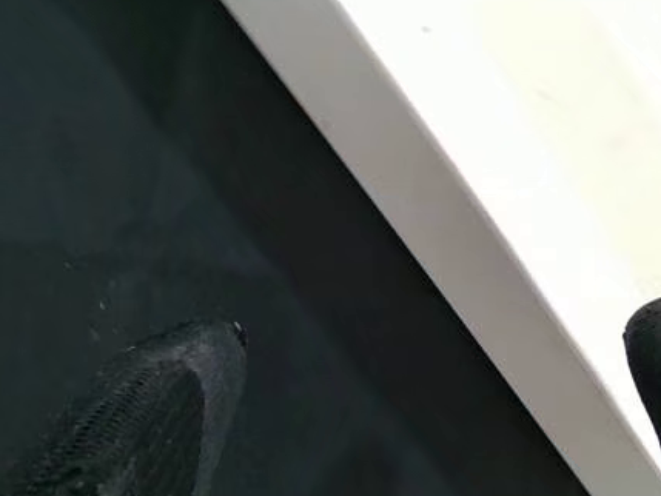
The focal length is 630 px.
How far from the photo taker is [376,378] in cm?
16.5

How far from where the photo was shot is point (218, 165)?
0.158m

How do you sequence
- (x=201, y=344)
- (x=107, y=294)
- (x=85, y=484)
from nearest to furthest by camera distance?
(x=85, y=484) → (x=201, y=344) → (x=107, y=294)

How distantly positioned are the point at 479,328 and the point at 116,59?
0.352 feet

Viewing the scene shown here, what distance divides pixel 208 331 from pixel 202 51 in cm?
9.5

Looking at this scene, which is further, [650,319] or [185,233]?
[185,233]

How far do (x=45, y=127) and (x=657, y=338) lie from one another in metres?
0.132

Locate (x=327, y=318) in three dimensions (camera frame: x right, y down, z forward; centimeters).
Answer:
(-0.1, 1.8, 16.2)

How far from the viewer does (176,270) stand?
150 mm

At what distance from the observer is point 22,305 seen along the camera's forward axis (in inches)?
5.43

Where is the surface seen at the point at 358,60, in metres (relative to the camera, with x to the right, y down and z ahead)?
(0.005, -0.035, 0.117)

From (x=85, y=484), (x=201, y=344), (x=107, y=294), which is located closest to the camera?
(x=85, y=484)

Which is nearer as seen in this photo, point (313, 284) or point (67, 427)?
point (67, 427)

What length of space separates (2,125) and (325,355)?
0.296 ft

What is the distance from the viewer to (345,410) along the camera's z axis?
16.0 centimetres

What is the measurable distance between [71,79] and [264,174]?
1.91 inches

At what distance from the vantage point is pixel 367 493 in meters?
0.160

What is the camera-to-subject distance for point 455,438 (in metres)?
0.170

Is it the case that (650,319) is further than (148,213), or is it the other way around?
(148,213)

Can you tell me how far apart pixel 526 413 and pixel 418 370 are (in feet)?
0.126

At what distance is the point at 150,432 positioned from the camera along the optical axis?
0.225ft

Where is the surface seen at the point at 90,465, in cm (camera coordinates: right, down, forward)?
(-2.4, 2.2, 6.3)

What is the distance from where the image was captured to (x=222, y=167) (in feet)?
0.519
